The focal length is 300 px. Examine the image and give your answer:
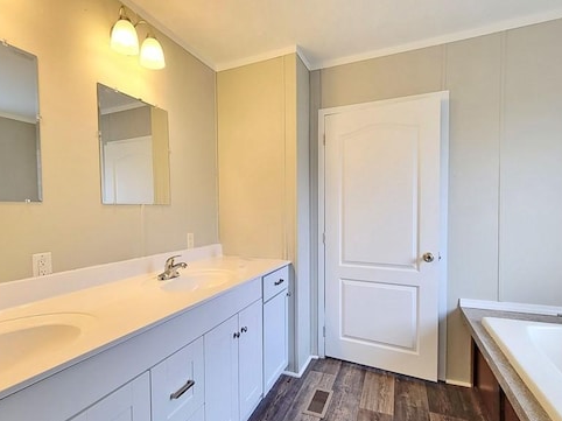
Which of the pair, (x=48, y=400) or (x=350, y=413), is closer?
(x=48, y=400)

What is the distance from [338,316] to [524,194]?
149 cm

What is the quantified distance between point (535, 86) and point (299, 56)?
1514 mm

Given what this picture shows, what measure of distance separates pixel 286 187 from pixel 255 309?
3.00 feet

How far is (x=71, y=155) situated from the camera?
4.45 feet

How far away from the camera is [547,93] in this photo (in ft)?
6.68

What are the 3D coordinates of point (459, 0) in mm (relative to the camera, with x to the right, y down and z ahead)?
(996, -1178, 1868)

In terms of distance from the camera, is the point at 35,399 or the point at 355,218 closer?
the point at 35,399

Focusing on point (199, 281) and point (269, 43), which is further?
point (269, 43)

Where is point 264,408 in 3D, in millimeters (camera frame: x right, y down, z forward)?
(-113, 1233, 1829)

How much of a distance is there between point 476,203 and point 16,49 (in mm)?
2617

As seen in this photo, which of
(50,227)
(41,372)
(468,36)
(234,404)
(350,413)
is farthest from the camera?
(468,36)

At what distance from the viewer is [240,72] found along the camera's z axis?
2415 millimetres

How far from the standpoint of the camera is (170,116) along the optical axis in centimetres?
199

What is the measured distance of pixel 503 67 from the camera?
6.95 ft

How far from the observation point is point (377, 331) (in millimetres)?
2342

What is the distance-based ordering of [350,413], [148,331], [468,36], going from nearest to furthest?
[148,331]
[350,413]
[468,36]

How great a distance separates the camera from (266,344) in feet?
6.12

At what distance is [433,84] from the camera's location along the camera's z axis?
7.44 ft

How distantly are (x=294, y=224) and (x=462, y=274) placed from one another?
3.90 ft

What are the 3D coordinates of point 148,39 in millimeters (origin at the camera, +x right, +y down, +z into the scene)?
(-735, -935, 1662)

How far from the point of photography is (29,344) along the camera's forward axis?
0.93 m

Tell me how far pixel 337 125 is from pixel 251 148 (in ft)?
2.30
